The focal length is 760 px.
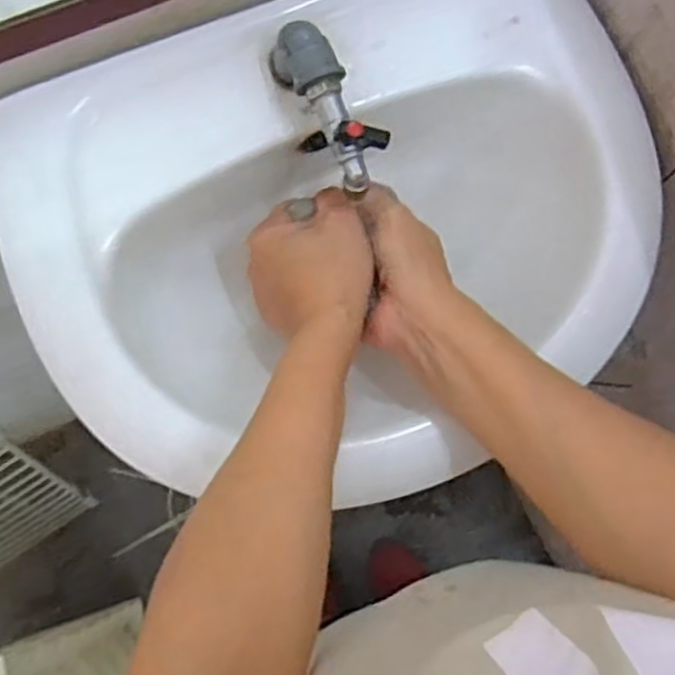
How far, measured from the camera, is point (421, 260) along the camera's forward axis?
46.6 centimetres

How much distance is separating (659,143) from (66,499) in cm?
104.5

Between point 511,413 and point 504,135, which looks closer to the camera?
point 511,413

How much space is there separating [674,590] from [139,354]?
0.32 metres

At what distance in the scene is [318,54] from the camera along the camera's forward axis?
1.464 feet

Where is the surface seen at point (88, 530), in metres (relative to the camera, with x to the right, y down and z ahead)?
(-0.431, 0.329, 1.369)

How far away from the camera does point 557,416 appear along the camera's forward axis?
0.40 m

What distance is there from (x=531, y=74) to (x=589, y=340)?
7.40 inches

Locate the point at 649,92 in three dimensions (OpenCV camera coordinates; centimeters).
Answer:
(22.6, -17.7, 52.6)

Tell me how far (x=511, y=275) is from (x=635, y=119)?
0.14 metres

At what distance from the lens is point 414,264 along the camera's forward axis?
46.4 centimetres

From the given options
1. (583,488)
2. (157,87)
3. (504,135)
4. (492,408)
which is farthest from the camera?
(504,135)

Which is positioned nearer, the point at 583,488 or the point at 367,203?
the point at 583,488

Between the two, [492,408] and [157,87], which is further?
[157,87]

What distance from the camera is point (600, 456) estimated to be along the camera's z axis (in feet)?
1.24

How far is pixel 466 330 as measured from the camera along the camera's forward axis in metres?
0.45

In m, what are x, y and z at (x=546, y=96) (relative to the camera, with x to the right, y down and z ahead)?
(0.146, -0.169, 0.511)

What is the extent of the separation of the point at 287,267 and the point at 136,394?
121mm

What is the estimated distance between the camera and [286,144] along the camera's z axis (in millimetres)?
507

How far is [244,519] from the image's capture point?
1.145 ft

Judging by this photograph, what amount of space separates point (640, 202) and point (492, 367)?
18.8 cm

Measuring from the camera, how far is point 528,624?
29.8 cm

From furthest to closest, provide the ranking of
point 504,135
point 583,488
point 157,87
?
1. point 504,135
2. point 157,87
3. point 583,488
